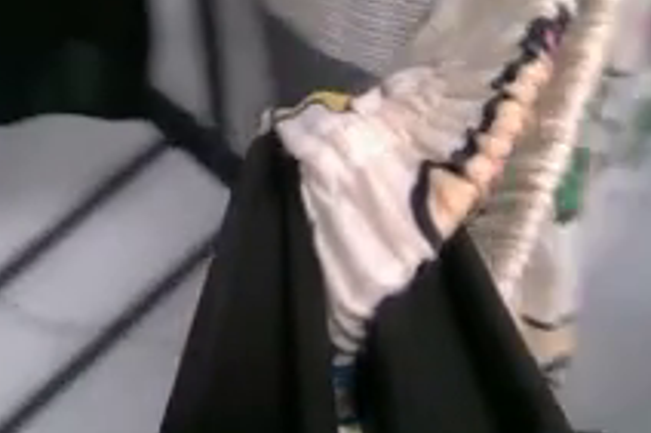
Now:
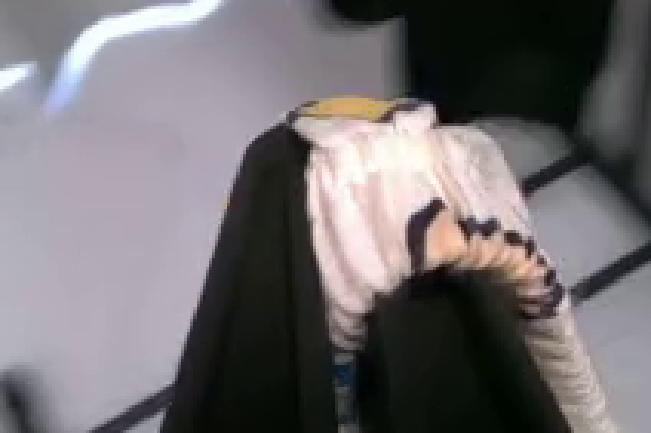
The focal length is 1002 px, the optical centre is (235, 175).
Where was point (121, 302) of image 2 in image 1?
out of view
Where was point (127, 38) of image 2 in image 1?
out of view
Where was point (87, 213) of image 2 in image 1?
out of view
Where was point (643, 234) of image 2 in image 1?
[251, 200]
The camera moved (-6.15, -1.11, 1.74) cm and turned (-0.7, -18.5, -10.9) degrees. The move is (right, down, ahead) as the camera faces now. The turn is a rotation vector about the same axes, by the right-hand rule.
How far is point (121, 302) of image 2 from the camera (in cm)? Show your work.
In image 1: out of view, so can't triangulate
Estimated depth ≈ 117.8 cm
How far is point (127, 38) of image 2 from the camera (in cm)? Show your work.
In image 1: out of view, so can't triangulate
Estimated depth ≈ 140.1 cm
